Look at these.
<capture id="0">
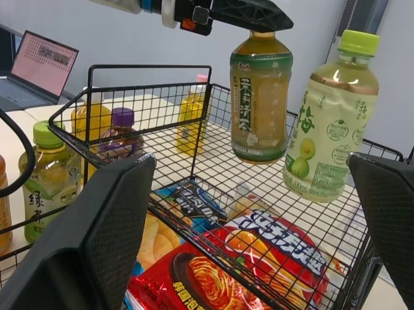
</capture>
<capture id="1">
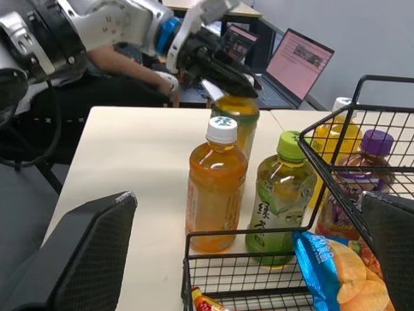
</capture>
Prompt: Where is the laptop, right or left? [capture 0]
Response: Left.

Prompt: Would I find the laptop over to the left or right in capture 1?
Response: Right.

